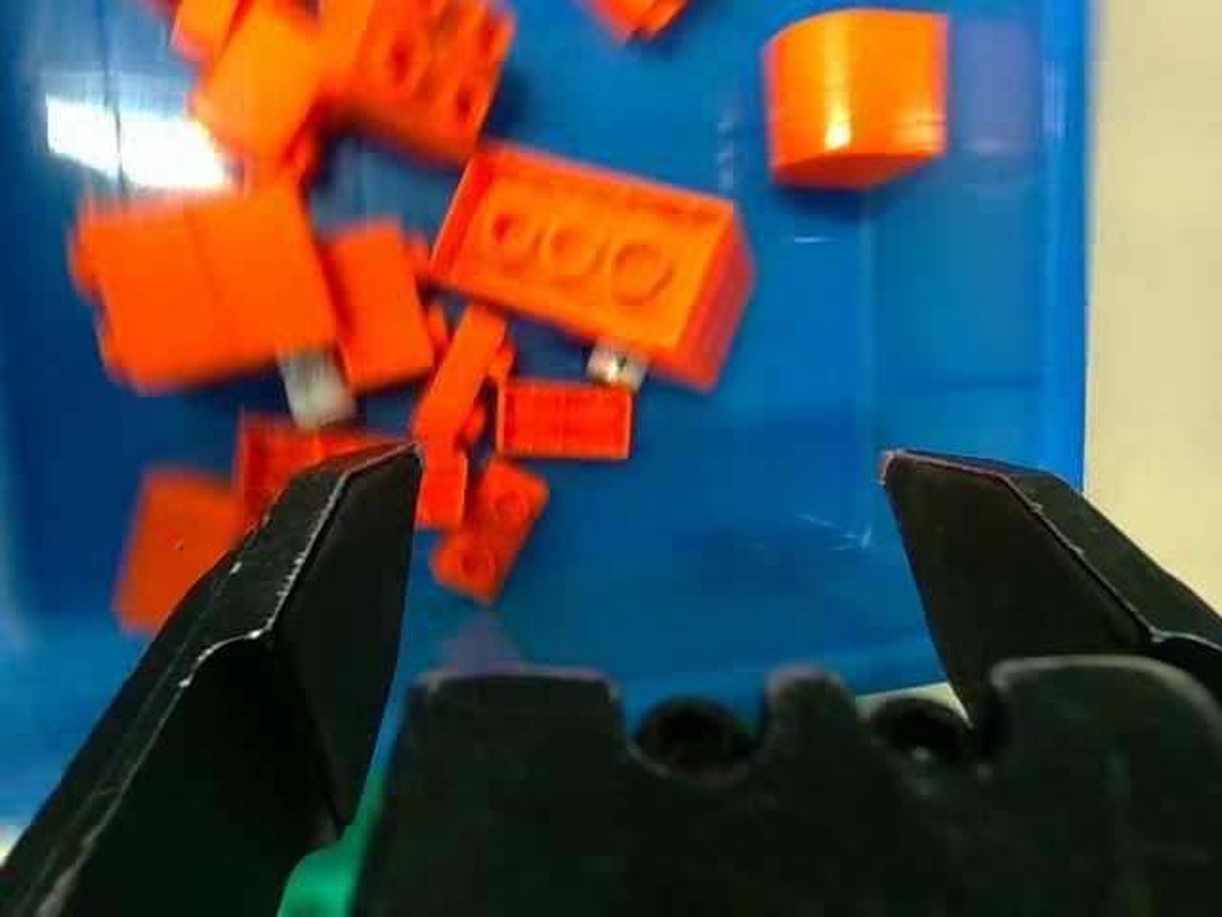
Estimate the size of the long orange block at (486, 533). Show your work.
Actual size ~ 2.9 cm
Opposite edges: (457, 589), (521, 470)
Apparent size = sqrt((521 - 457)**2 + (589 - 470)**2) = 135 px
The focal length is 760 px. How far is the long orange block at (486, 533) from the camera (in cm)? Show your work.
Depth = focal length * actual size / apparent size = 760 * 2.9 / 135 = 16.3 cm
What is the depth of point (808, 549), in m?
0.20
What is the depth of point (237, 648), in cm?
5.8
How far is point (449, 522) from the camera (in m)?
0.16
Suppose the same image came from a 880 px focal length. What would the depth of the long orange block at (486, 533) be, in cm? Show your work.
Depth = focal length * actual size / apparent size = 880 * 2.9 / 135 = 18.9 cm
